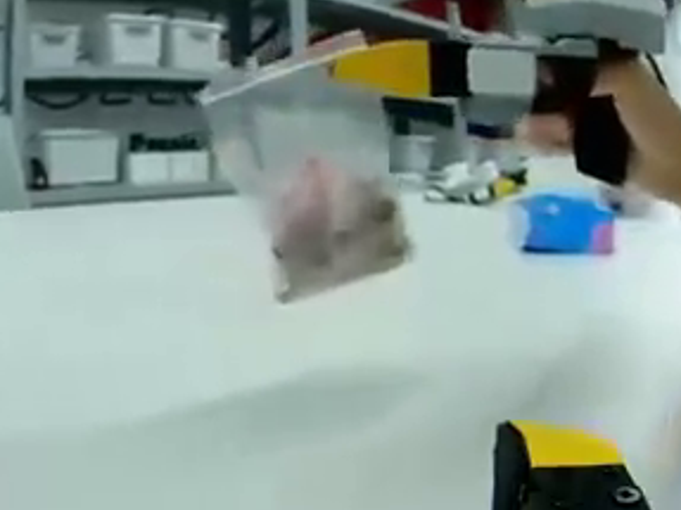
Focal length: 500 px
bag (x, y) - x=316, y=183
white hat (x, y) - Not in this picture
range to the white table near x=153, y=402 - 22.9 cm
